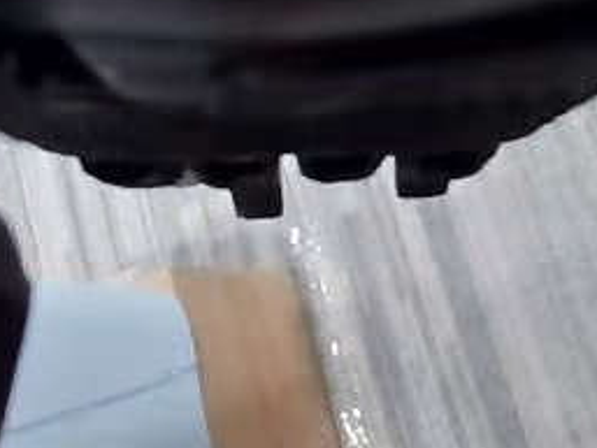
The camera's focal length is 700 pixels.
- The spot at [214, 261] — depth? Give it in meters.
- Around 0.832 m.
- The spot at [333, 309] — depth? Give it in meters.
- Around 0.811 m.
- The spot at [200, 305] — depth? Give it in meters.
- Around 0.711 m.
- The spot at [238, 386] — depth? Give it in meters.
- Around 0.713 m.
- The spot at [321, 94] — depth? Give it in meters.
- Around 0.060 m.
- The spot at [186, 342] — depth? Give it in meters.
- Around 0.676 m.
